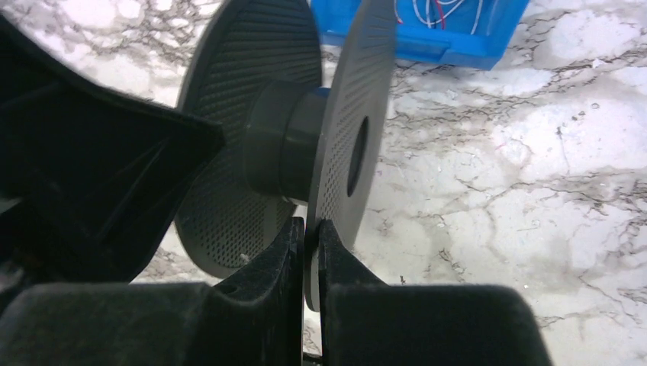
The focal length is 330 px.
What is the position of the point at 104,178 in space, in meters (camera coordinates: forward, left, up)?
(0.100, 0.068, 0.002)

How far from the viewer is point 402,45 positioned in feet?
0.897

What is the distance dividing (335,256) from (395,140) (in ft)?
0.792

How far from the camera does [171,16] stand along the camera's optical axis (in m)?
0.365

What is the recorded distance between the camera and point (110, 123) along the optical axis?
0.317 ft

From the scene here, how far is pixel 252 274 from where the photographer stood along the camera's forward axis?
85mm

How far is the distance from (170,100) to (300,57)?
216mm

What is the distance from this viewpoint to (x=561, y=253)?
295 mm

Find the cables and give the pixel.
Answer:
(435,12)

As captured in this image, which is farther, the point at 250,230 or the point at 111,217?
the point at 250,230

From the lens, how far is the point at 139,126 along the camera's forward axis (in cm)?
10.9

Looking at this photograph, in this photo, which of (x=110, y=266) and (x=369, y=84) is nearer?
(x=110, y=266)

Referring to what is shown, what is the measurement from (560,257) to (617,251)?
0.045 meters

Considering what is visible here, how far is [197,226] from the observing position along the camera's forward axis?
17.0 cm

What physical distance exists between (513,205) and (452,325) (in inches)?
12.38

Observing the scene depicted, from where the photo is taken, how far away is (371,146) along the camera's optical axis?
20.7 centimetres

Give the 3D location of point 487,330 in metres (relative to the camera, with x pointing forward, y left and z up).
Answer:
(0.031, -0.015, -0.014)

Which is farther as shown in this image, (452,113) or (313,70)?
(452,113)
